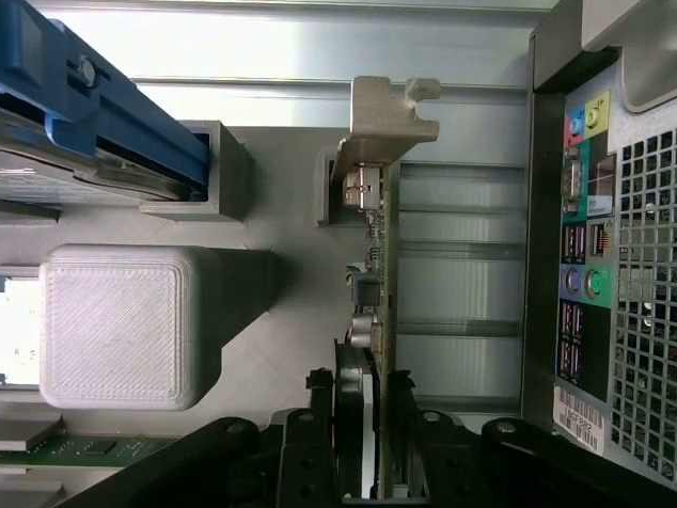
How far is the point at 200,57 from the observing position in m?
0.216

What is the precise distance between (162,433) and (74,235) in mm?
110

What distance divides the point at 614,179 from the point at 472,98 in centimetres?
8.3

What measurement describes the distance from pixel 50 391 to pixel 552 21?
220 mm

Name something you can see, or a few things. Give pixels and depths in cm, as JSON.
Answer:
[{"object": "blue caddy", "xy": [97, 99], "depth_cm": 9.1}, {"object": "gpu", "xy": [380, 265], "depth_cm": 13.8}]

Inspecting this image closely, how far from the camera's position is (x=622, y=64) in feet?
0.523

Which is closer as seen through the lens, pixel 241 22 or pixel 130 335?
pixel 130 335

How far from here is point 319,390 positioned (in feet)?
0.437

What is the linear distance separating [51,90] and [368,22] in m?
0.178

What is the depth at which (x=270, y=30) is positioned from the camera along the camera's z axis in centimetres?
21.6

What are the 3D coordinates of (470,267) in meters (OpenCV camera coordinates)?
(0.068, 0.007, 0.216)

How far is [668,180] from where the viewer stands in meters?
0.135

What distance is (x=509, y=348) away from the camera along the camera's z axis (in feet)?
0.707

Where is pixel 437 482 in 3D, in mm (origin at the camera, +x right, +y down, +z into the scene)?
(19, 43, 78)

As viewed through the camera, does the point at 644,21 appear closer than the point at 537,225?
Yes

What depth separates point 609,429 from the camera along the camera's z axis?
0.160m

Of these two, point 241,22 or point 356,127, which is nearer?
point 356,127

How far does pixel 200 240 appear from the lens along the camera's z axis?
0.690 feet
